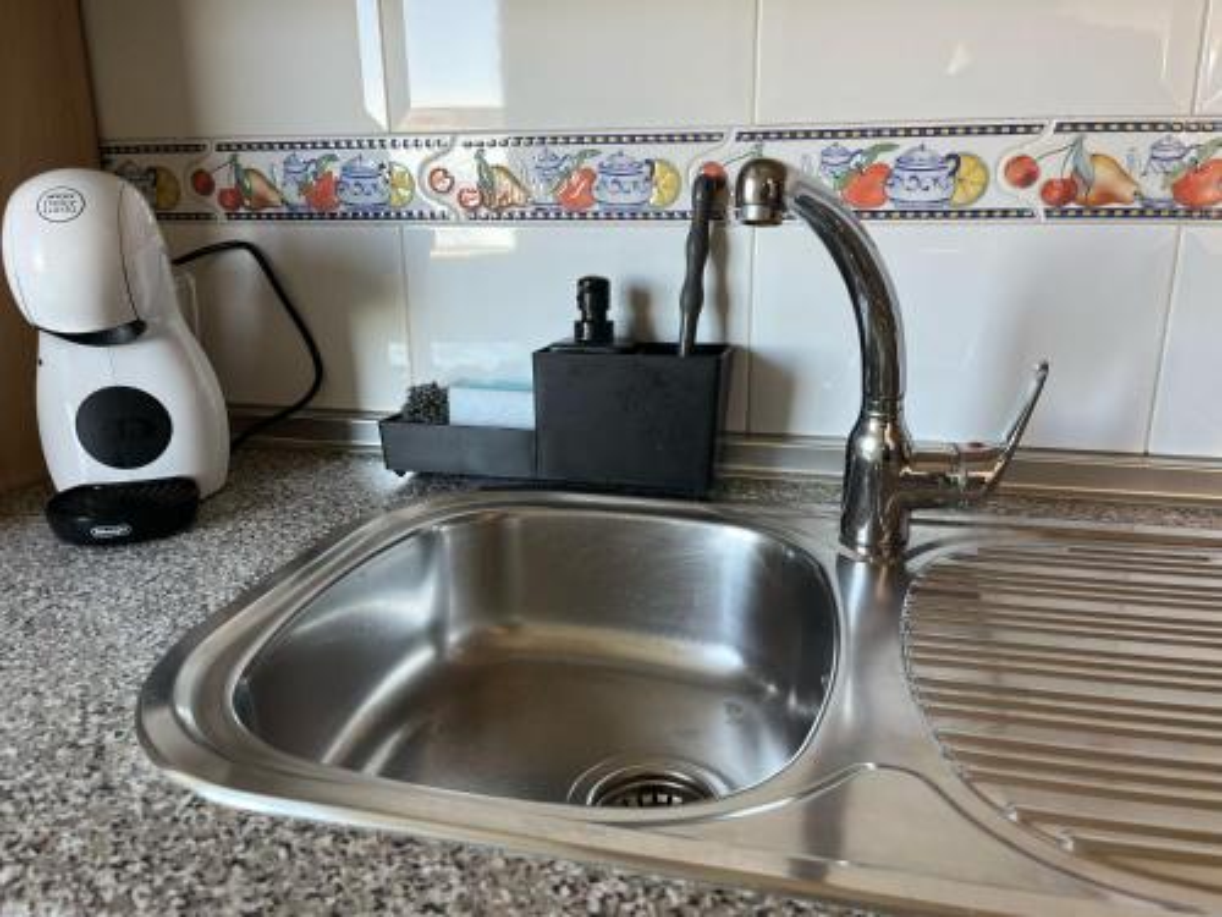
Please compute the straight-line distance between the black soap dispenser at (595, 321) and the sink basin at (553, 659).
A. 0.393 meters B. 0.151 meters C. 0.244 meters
C.
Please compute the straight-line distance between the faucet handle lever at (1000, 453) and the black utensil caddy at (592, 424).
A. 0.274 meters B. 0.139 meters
A.
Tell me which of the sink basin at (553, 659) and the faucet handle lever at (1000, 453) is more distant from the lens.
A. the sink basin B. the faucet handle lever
A.
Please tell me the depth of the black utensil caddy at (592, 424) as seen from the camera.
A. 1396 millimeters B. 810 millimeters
B.
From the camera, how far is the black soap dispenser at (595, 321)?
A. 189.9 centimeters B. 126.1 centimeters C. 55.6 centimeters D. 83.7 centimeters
D.
